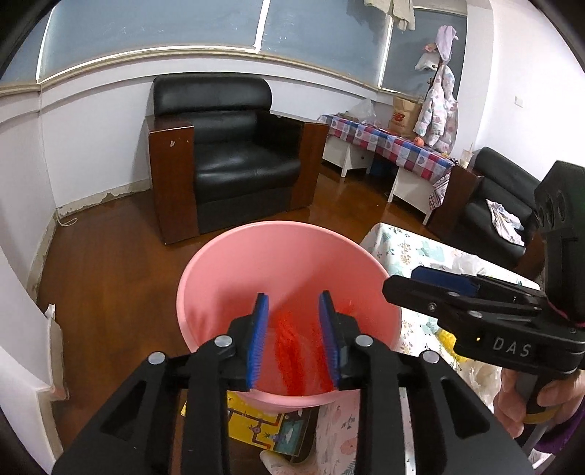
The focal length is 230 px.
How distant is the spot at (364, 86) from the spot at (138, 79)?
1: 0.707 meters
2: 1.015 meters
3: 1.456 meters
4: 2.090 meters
4
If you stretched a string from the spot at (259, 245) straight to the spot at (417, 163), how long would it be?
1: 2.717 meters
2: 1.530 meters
2
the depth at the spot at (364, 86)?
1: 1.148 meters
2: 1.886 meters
2
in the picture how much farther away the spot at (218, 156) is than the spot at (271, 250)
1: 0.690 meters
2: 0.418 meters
1
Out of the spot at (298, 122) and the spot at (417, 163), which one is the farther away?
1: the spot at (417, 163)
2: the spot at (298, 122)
1
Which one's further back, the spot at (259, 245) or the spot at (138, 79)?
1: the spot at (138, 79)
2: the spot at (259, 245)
1
